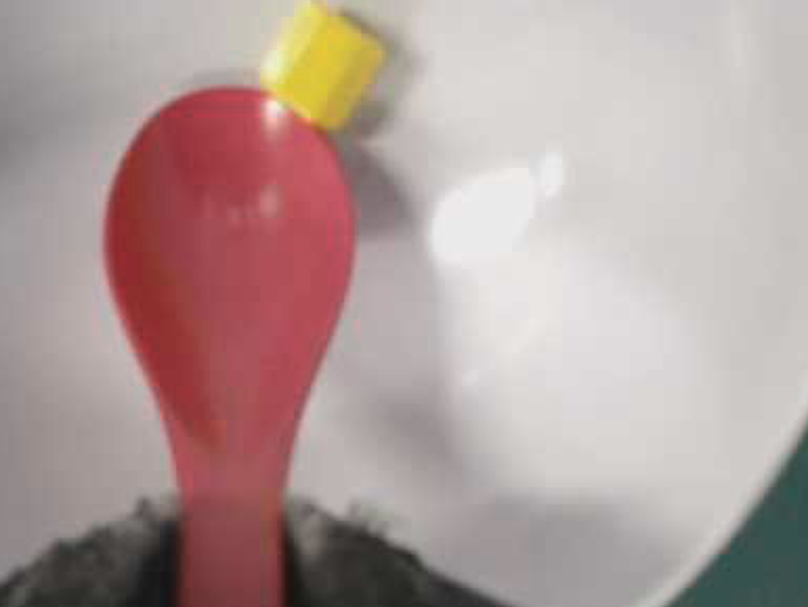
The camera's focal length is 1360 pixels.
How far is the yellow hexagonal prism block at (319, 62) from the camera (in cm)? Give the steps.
True span ≈ 1.7 cm
Opposite edges: (277, 38), (368, 91)
Span in pixels = sqrt((368 - 277)^2 + (91 - 38)^2) = 105 px
Distance = focal length * true span / span in pixels = 1360 * 1.7 / 105 = 22.0 cm
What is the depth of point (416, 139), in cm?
22.0
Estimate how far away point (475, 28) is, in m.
0.213
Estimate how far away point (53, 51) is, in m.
0.217
